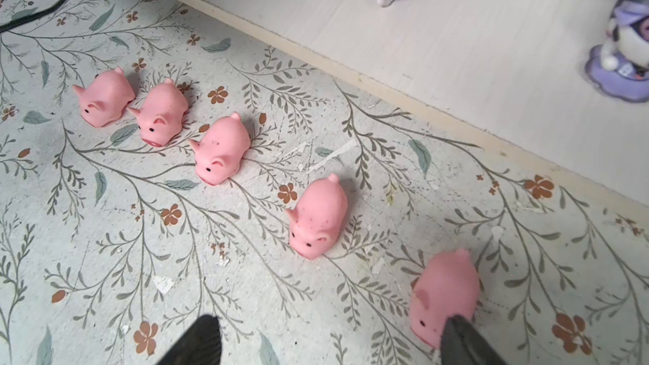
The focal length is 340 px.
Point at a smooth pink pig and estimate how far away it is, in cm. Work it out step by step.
Location: (159, 117)
Endpoints: (147, 96), (175, 134)
Apparent size = √((175 − 147)² + (134 − 96)²) = 47 px
True size ≈ 3.4 cm
Depth = focal length × true size ÷ apparent size = 340 × 3.4 ÷ 47 = 24.6 cm
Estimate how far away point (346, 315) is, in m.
0.202
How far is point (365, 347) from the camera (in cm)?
19.4
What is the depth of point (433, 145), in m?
0.233
